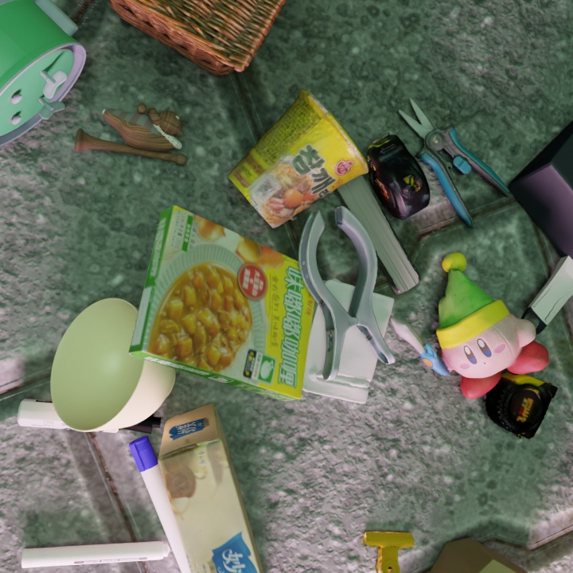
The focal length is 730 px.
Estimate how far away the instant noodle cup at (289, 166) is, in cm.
68.9
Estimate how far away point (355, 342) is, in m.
0.716
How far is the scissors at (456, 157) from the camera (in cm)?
75.7
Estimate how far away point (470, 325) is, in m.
0.699
